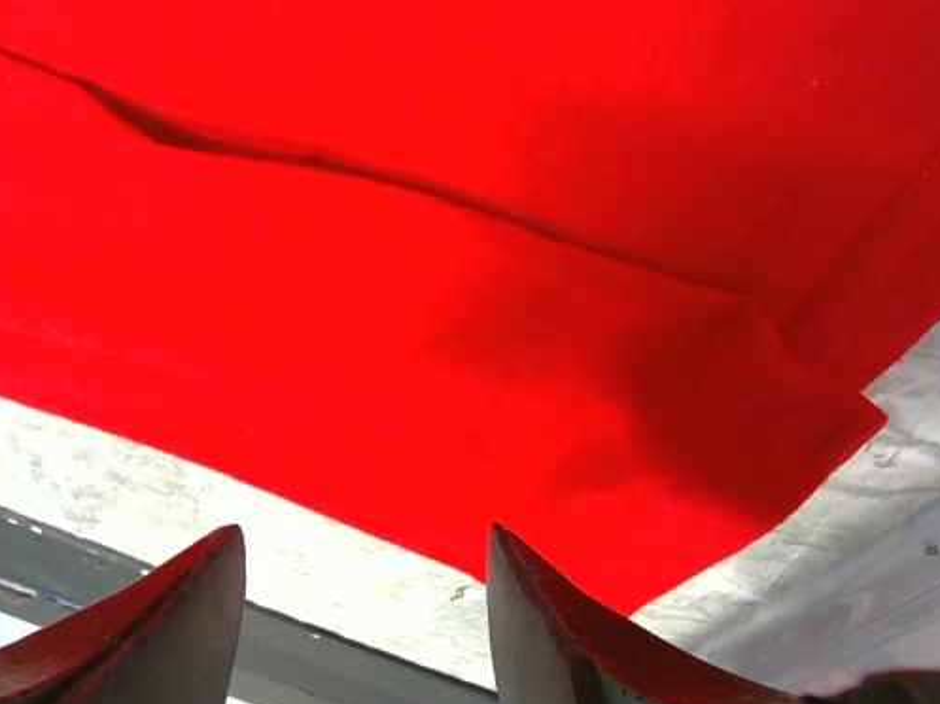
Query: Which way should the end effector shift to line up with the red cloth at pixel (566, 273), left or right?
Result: right
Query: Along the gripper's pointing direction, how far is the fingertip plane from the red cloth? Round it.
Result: 4 centimeters
